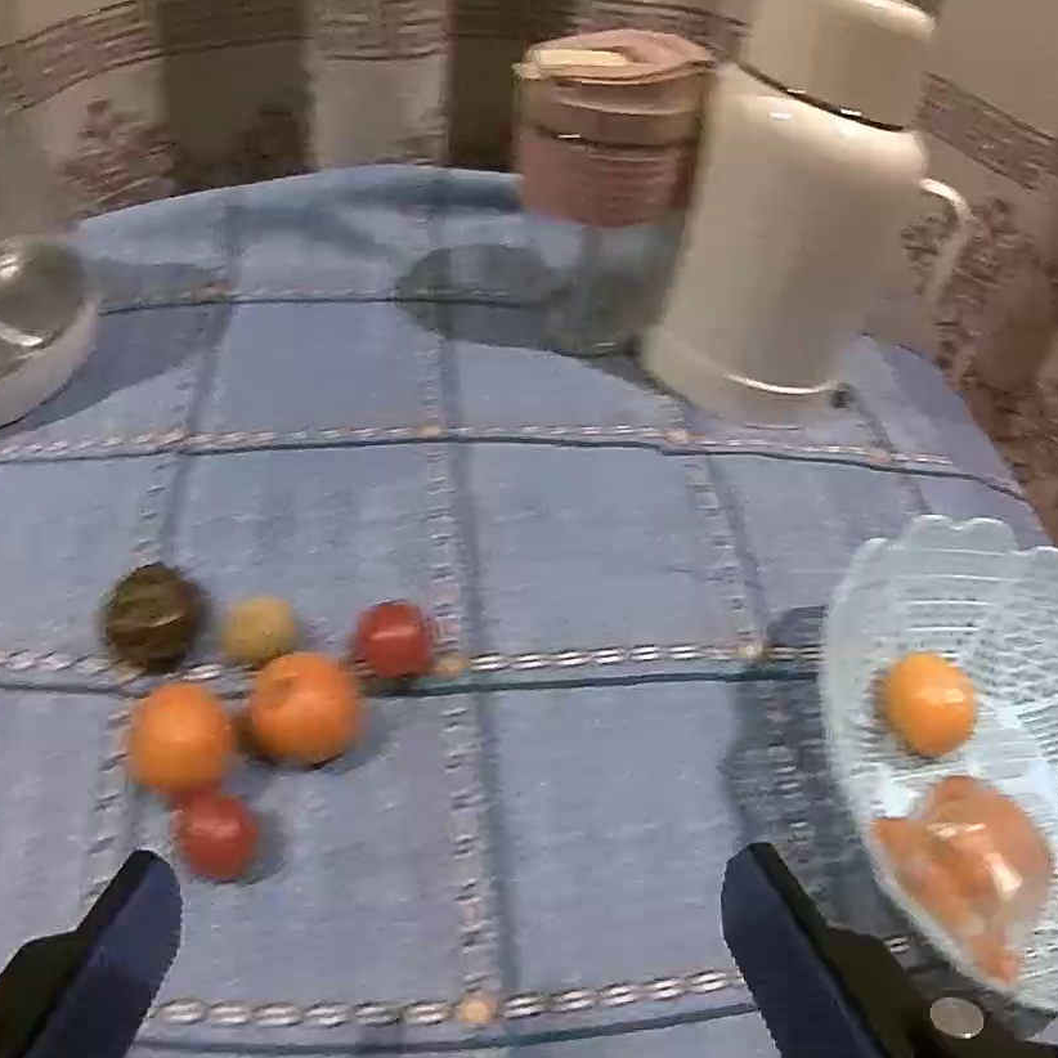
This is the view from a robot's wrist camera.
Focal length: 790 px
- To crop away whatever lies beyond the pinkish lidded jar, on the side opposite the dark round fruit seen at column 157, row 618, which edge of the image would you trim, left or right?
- right
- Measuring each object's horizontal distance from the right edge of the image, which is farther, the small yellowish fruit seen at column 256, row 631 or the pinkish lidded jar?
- the small yellowish fruit
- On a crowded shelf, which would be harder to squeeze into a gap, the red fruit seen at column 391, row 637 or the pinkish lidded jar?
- the pinkish lidded jar
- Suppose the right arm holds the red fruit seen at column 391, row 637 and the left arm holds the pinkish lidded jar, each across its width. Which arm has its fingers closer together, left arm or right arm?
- right arm
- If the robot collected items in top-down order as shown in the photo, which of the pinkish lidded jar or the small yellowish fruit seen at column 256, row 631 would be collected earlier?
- the pinkish lidded jar
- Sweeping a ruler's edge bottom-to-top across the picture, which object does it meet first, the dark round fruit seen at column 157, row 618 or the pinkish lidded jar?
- the dark round fruit
